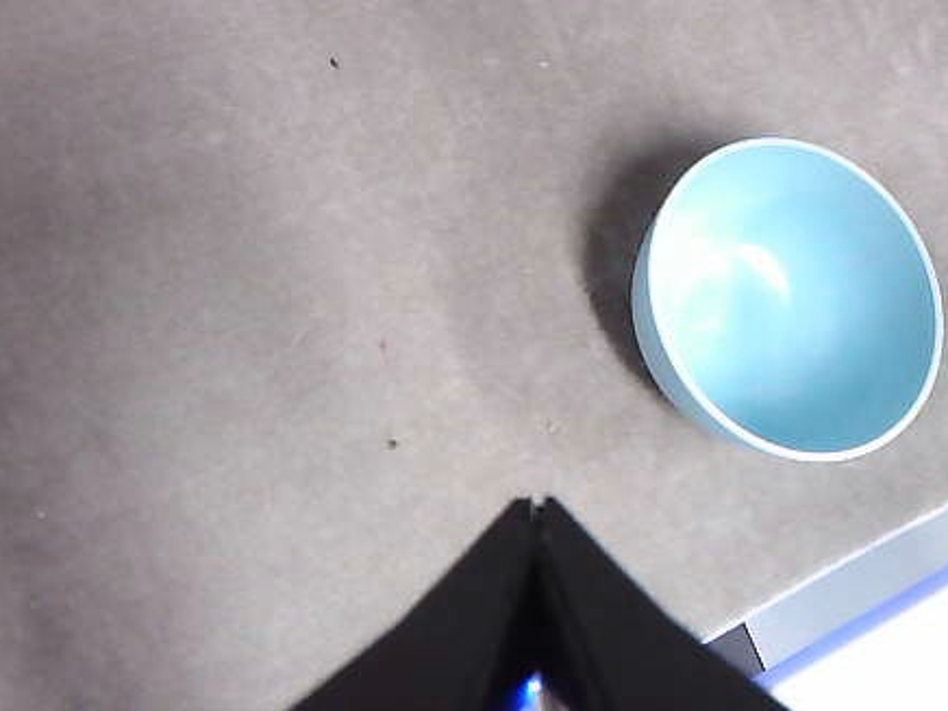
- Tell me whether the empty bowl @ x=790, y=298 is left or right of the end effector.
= right
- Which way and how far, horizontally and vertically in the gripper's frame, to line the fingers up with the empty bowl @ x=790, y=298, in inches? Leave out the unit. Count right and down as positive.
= (4.1, 2.3)
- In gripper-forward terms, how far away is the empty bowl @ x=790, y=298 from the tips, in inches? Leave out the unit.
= 11.0
